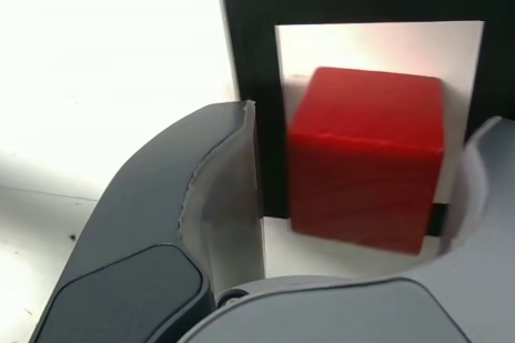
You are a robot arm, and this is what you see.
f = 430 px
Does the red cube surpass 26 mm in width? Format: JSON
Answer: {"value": true}
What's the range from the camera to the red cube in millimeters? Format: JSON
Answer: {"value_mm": 112}
